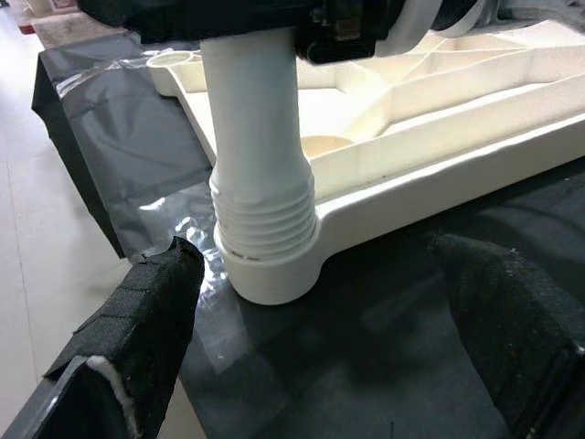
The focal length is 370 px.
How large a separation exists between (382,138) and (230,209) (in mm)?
92

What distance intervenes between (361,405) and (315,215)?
87mm

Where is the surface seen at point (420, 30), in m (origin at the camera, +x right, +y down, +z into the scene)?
(0.044, -0.067, 0.134)

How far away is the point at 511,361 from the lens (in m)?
0.073

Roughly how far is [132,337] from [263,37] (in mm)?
97

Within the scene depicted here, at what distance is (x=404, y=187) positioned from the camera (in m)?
0.203

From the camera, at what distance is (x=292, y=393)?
0.550 ft

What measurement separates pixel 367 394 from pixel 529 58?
0.343 meters

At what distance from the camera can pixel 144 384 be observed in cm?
6.8

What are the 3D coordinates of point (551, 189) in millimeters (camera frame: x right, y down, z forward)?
(176, -19, 259)

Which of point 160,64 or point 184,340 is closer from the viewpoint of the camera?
point 184,340

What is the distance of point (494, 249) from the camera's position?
3.36 inches

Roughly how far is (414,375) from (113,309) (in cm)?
14.5

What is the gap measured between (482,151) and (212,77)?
164 millimetres

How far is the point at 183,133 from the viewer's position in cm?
37.1

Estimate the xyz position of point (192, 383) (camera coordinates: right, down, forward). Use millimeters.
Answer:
(-49, 77, 174)

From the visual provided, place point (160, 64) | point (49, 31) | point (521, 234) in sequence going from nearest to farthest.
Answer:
1. point (521, 234)
2. point (160, 64)
3. point (49, 31)

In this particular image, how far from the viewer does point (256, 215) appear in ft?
0.530

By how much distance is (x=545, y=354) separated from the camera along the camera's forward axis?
0.210ft

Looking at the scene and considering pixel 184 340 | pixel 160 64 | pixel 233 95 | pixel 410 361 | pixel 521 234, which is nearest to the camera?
pixel 184 340

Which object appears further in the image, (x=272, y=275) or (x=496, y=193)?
(x=496, y=193)

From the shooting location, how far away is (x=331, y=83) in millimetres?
405
